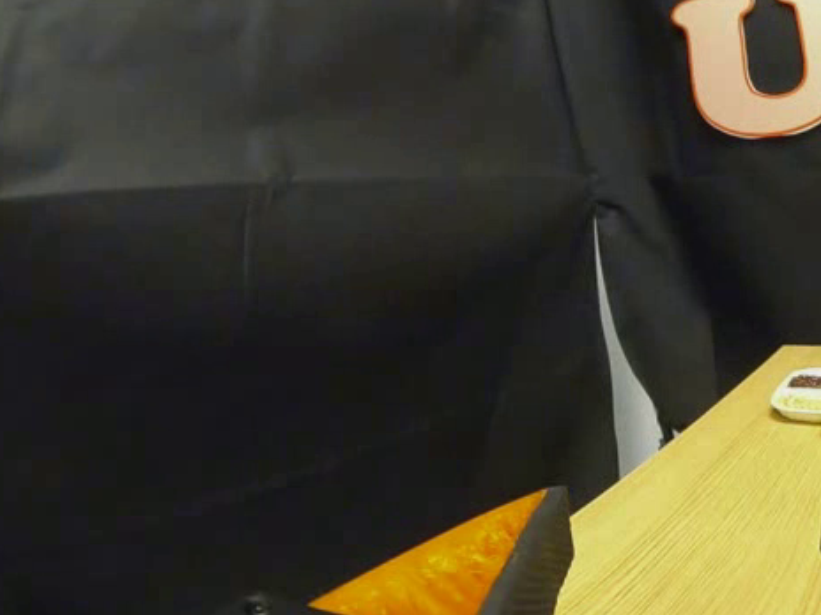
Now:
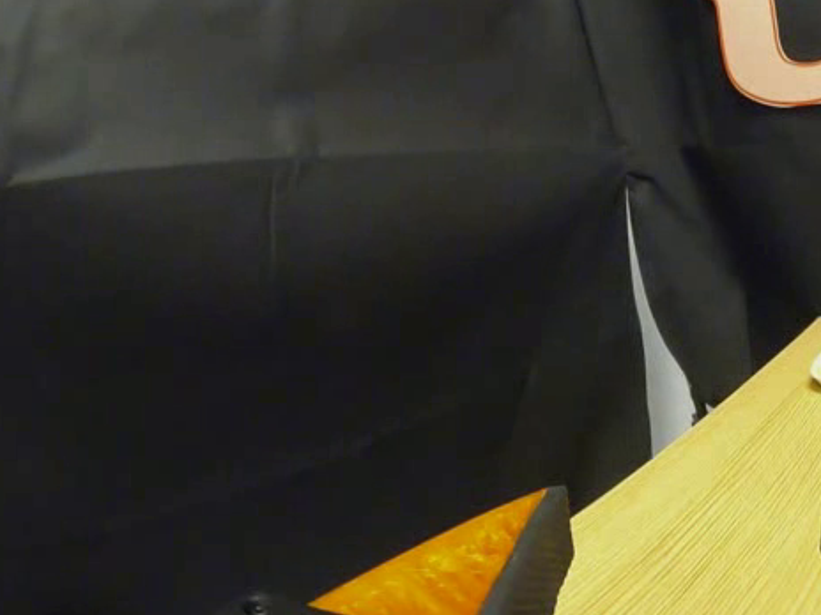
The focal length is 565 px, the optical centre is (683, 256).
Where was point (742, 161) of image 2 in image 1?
[708, 191]
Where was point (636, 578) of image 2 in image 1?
[597, 597]
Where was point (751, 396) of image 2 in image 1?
[715, 423]
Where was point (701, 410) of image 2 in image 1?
[667, 435]
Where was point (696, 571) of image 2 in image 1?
[655, 592]
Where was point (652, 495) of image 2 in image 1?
[616, 518]
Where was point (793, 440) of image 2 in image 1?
[753, 467]
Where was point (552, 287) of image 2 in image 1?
[520, 312]
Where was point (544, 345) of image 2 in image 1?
[511, 370]
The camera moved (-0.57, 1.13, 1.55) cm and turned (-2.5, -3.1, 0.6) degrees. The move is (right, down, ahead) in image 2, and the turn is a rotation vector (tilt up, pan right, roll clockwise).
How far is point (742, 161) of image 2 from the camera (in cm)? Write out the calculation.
In image 1: (708, 191)
Lens distortion: too large to triangulate
Depth: about 99.6 cm
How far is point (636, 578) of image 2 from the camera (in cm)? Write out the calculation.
In image 1: (597, 597)
Lens distortion: too large to triangulate
Depth: about 26.5 cm
